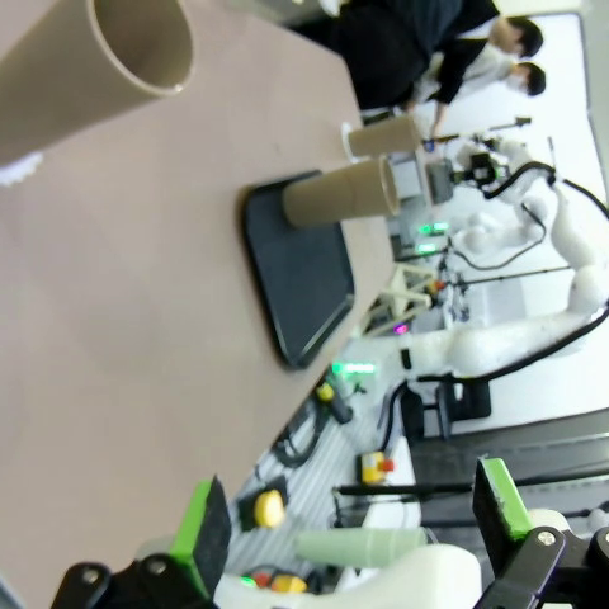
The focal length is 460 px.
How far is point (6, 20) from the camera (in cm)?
25.4
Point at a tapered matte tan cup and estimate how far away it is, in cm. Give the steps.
Pixel: (358, 190)
Opposite edges: (336, 170), (343, 219)
Size in the image = √((343 − 336)² + (219 − 170)²) = 49 px
Physical size ≈ 7.0 cm
Distance = focal length × physical size / size in the image = 460 × 7.0 / 49 = 65.7 cm
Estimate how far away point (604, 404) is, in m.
3.635
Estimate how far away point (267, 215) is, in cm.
62.2
